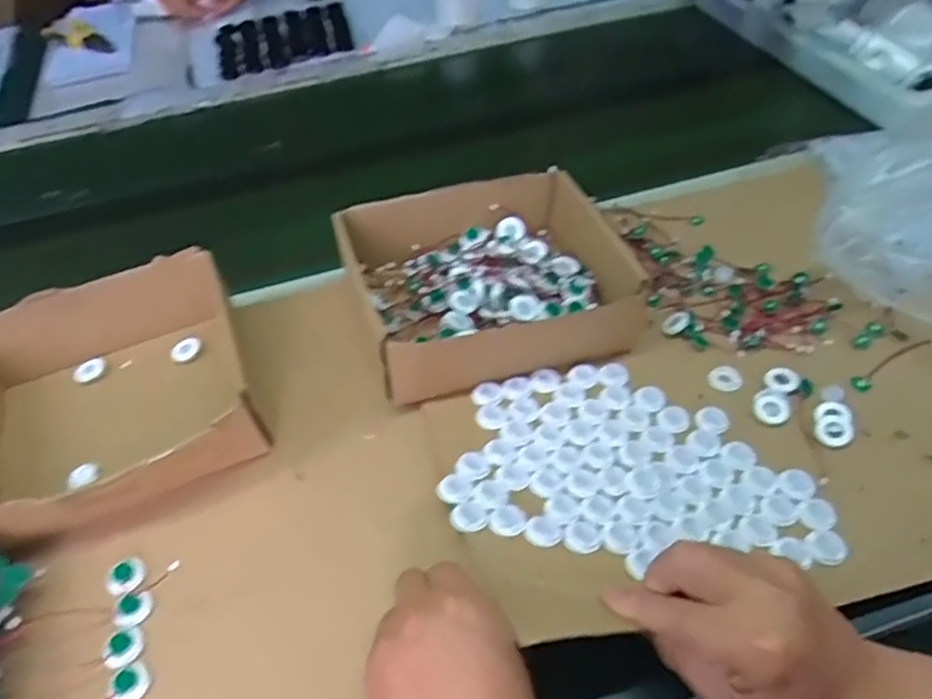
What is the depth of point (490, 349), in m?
0.544
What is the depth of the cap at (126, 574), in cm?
46.2
